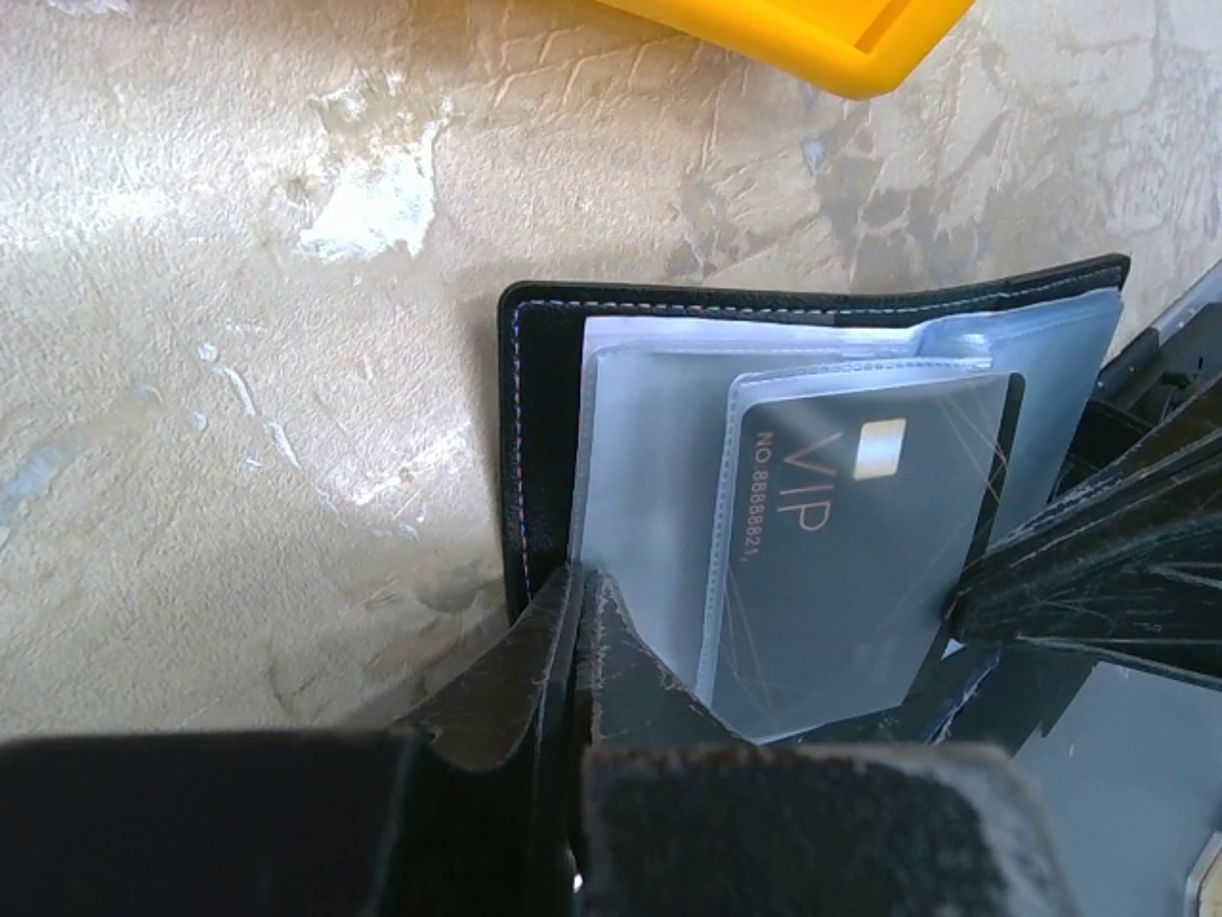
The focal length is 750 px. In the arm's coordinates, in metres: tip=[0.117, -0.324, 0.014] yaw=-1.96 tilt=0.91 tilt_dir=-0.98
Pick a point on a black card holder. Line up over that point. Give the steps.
Black card holder: at (541, 316)
Where the gripper would land: (568, 581)
Error right in the picture ≈ -0.015 m
Error up in the picture ≈ 0.052 m
Picture right, in the arm's axes = (cos(yaw), sin(yaw)) = (cos(-1.96), sin(-1.96)) = (-0.379, -0.925)
Picture up, in the arm's axes = (-sin(yaw), cos(yaw)) = (0.925, -0.379)
Move = error right · picture right + error up · picture up = -0.015 · (-0.379, -0.925) + 0.052 · (0.925, -0.379) = (0.054, -0.006) m
Goal = tip + move = (0.117, -0.324) + (0.054, -0.006) = (0.171, -0.330) m
Length of the move = √(0.054² + (-0.006)²) = 0.054 m
Lined up before moving (within 0.02 m)? 0.054 ≥ 0.02, so no
